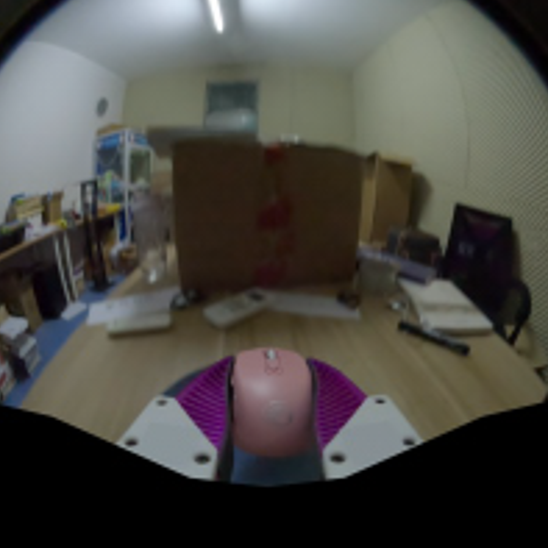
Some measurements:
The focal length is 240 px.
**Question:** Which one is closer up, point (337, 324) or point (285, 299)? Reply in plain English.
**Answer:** Of the two, point (337, 324) and point (285, 299), the one nearest the camera is point (337, 324).

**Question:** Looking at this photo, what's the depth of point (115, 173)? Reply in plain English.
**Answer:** Point (115, 173) has a depth from the camera of 2.62 meters.

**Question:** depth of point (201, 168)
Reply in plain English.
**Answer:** In this image, the depth of point (201, 168) is roughly 0.41 meters.

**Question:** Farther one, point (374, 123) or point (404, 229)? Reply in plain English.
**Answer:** In this photo, of point (374, 123) and point (404, 229), the more distant one is point (374, 123).

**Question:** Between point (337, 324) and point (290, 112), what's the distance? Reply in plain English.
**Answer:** Point (290, 112) lies at a distance from point (337, 324) of about 3.87 meters.

